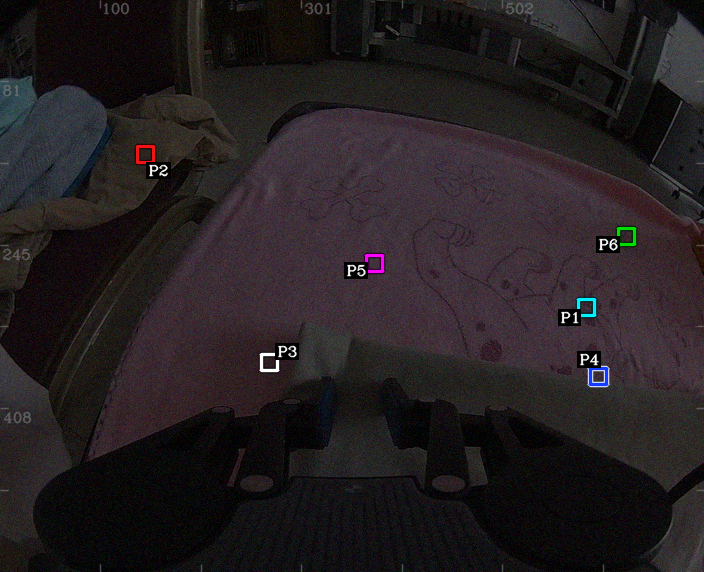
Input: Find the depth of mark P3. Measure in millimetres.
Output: Roughly 176 millimeters
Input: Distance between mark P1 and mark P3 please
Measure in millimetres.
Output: Roughly 226 millimeters
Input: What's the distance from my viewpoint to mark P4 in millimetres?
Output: Roughly 170 millimeters
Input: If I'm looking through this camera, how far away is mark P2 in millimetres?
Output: Roughly 189 millimeters
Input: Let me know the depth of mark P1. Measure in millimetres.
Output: Roughly 202 millimeters
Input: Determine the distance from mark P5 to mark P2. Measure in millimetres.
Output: Roughly 193 millimeters
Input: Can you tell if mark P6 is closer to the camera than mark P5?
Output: No
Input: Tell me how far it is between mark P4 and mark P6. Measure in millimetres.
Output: Roughly 197 millimeters
